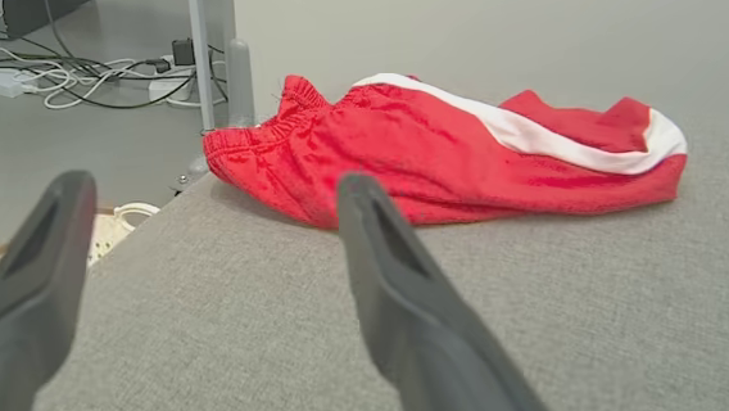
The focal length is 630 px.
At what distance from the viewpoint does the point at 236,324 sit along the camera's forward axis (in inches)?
11.77

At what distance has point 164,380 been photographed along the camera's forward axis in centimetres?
26.9

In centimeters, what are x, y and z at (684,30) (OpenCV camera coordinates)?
(34.7, -19.4, 74.8)

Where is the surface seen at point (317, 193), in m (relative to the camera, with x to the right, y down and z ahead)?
(-0.026, -0.006, 0.355)

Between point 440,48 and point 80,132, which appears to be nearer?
point 440,48

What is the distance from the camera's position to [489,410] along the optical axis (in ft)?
0.23

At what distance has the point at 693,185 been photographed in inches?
15.45

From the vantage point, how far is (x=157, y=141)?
1.25m

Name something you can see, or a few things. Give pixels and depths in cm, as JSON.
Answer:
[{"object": "garment", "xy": [288, 161], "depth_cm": 37.9}]

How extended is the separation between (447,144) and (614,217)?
0.09m

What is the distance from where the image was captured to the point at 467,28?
2.791 ft

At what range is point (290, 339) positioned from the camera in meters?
0.29

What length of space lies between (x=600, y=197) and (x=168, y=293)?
0.23m

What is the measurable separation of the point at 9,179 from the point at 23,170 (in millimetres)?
38

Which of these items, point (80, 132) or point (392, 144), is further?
point (80, 132)

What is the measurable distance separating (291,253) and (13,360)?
27.4 centimetres

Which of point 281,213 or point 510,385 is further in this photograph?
point 281,213

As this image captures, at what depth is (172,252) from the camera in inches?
13.85
